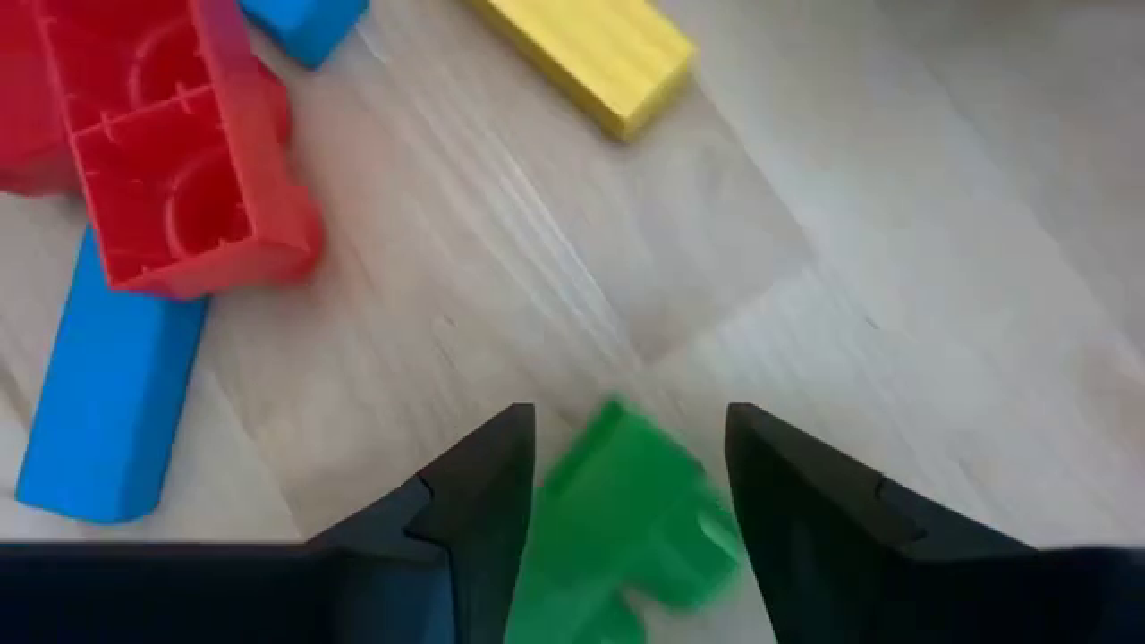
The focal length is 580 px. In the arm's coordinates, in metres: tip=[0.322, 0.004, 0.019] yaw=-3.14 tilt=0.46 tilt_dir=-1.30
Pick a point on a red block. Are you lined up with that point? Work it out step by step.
Red block: pixel (170, 152)
Going straight down, the gripper lands at: (633, 415)
Error right in the picture ≈ -0.091 m
Error up in the picture ≈ 0.053 m
Picture right, in the arm's axes = (cos(yaw), sin(yaw)) = (cos(-3.14), sin(-3.14)) = (-1.000, -0.002)
Picture up, in the arm's axes = (-sin(yaw), cos(yaw)) = (0.002, -1.000)
Move = error right * picture right + error up * picture up = -0.091 * (-1.000, -0.002) + 0.053 * (0.002, -1.000) = (0.091, -0.053) m
Target = tip + move = (0.322, 0.004) + (0.091, -0.053) = (0.413, -0.049) m
Length of the move = sqrt(0.091^2 + (-0.053)^2) = 0.105 m
Lined up (within 0.02 m)? 0.105 >= 0.02, so no
